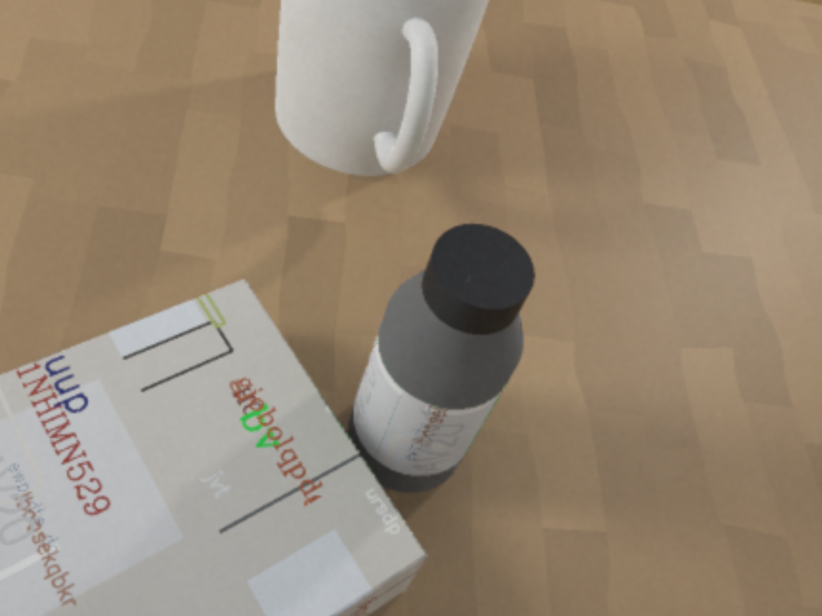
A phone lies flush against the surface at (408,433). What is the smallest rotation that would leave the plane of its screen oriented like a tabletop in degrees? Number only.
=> 90
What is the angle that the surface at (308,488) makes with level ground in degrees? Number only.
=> 0
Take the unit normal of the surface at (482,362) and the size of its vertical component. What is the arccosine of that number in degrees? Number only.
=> 66
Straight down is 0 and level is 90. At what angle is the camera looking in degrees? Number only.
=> 36
